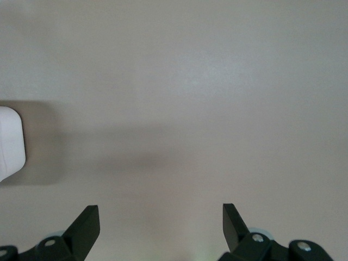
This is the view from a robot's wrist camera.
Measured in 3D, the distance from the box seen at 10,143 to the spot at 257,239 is 649 millimeters.
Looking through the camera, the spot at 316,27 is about 562 millimeters away.
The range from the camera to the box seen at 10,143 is 547 millimeters.
